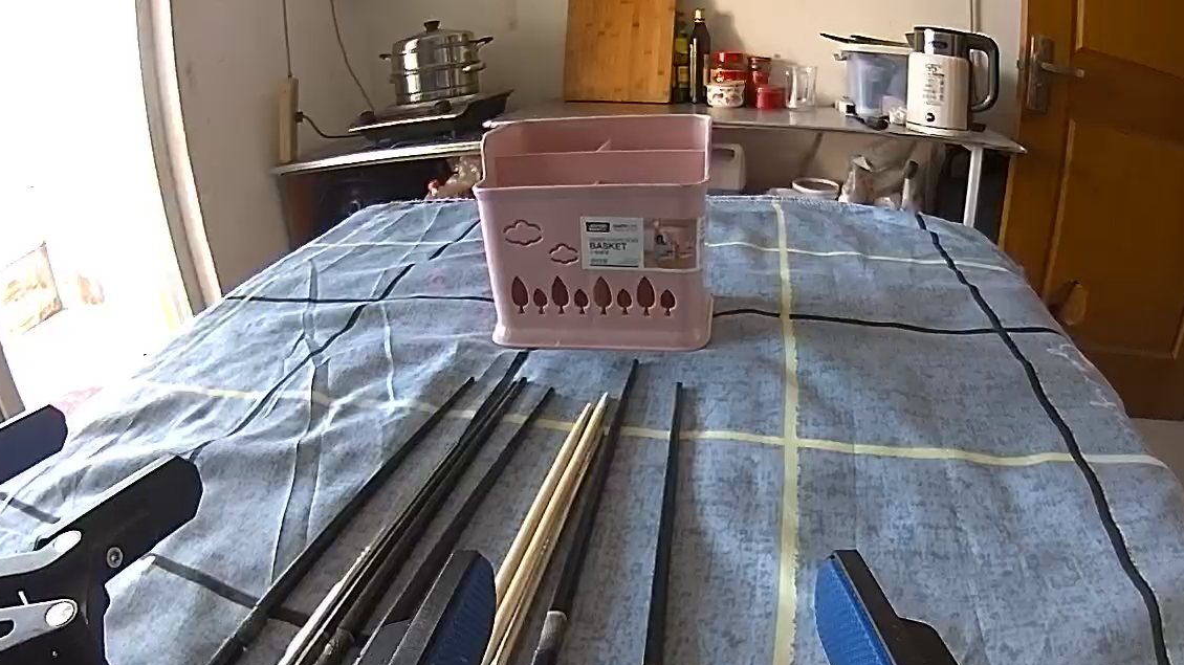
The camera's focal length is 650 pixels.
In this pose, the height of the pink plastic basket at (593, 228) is five inches.
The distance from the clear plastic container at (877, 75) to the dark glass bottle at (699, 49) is nineteen inches.
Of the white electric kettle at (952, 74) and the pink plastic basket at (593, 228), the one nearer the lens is the pink plastic basket.
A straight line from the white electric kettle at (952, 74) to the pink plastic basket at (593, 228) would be forty-five inches long.
